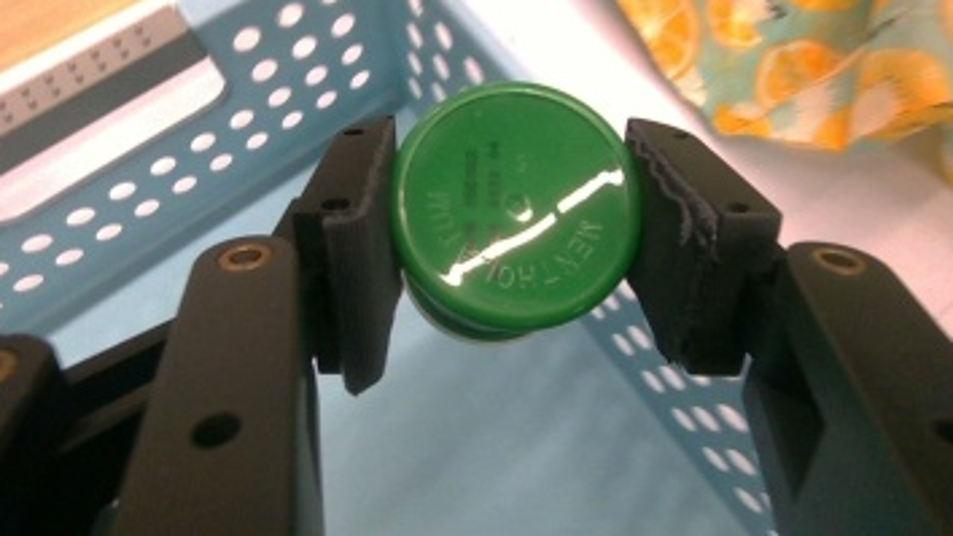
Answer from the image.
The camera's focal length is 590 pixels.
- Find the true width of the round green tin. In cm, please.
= 4.0
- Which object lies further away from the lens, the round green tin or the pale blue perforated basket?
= pale blue perforated basket
